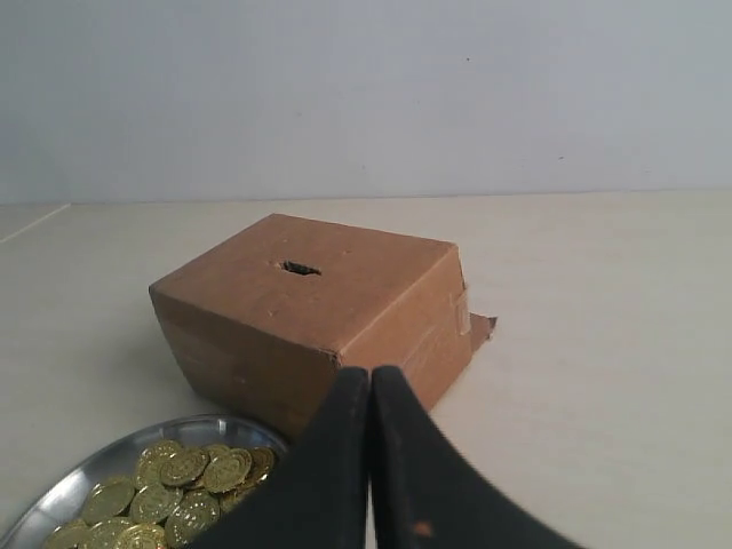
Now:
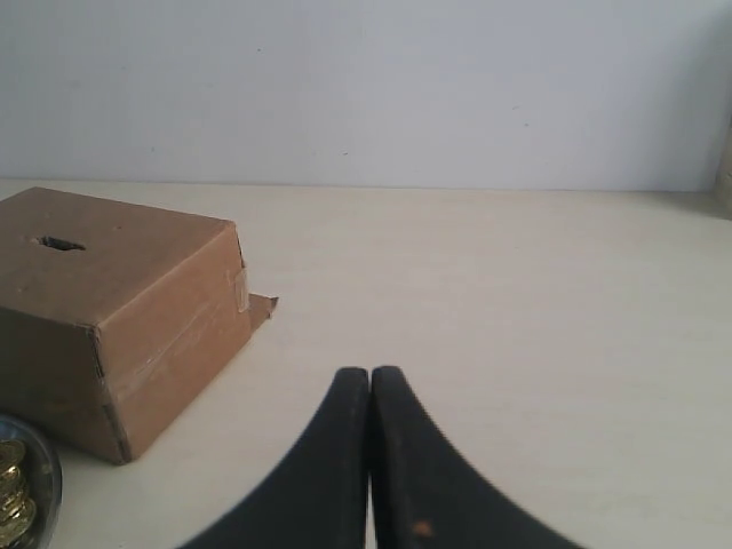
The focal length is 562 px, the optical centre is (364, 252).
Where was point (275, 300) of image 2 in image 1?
[493, 320]
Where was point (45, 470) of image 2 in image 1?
hidden
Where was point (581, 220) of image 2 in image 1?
out of view
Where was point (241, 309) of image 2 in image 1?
[463, 331]
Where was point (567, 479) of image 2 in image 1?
out of view
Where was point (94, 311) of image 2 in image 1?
[335, 337]
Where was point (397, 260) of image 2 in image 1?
[630, 276]
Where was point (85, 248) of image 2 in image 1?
[320, 273]
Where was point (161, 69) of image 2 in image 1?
[373, 90]
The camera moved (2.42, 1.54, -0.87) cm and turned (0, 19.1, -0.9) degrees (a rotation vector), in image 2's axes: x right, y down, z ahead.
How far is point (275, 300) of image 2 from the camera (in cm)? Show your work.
Match in image 1: (493, 320)
Lens distortion: small
With the camera's turn undone = (493, 320) rotated by (0, -19.1, 0.9) degrees = (302, 319)
Shift in x = 302 - 275 = 27 px
Pixels from centre = 302 - 364 = -62 px
Depth = (focal length · move right - pixels from centre · move ahead) / shift = (562 · 2.42 - (-62) · (-0.87)) / 27 = (1360.04 - 53.94) / 27 = 1306.1 / 27 = 48.4 cm
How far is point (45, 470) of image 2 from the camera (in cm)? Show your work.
Match in image 1: hidden, so can't triangulate
Depth by eye ≈ 33.0 cm
